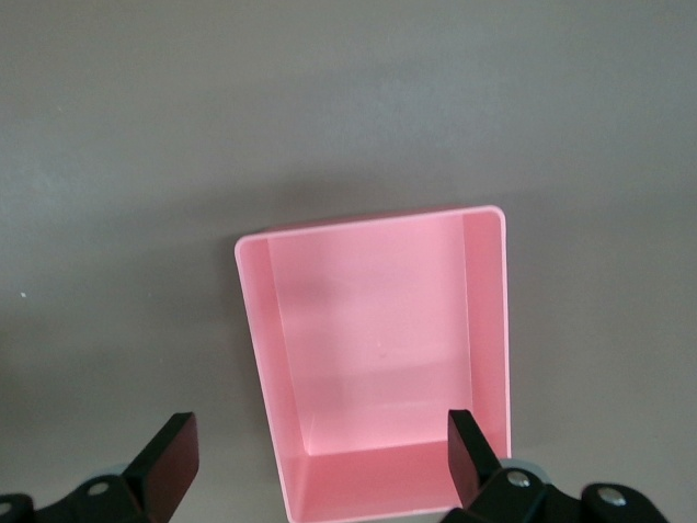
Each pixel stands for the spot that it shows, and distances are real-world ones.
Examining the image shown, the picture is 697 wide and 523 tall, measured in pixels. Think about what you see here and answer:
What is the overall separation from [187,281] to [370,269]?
0.208m

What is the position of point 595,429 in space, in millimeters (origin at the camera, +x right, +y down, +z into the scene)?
(318, 216, 538)

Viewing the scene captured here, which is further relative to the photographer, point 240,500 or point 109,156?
point 240,500

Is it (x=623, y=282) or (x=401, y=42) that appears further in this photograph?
(x=623, y=282)

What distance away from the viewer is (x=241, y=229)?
467 mm

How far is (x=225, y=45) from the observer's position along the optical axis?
1.380 feet

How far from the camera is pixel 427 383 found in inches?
20.34

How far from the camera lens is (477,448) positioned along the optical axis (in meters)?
0.119

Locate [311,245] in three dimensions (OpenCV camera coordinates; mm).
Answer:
(-41, -18, 472)

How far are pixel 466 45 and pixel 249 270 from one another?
0.310m

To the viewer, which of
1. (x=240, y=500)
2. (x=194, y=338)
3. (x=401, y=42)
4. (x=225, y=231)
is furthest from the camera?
(x=240, y=500)

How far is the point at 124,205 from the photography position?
458mm

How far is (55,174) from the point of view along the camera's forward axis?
1.473 ft

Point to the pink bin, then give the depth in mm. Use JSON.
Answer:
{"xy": [480, 317], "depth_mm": 457}

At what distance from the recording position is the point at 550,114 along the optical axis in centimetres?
44.1

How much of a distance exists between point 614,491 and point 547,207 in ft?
1.375

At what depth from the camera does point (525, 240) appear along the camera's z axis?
1.557ft

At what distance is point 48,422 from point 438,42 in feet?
2.077
